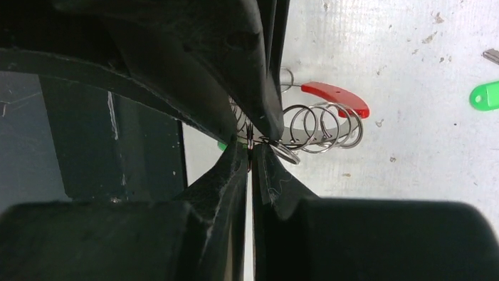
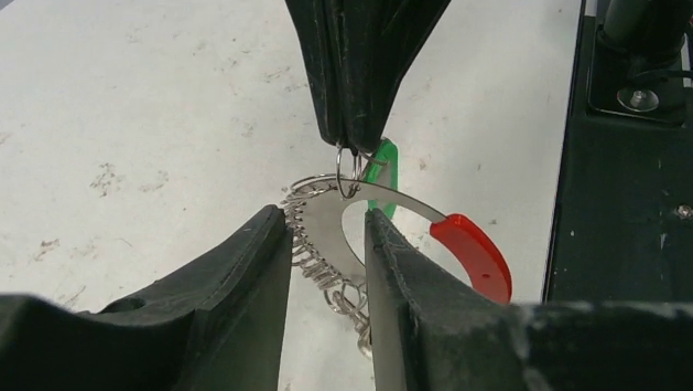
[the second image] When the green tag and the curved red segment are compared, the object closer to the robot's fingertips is the green tag.
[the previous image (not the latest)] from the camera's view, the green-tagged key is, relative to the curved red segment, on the right.
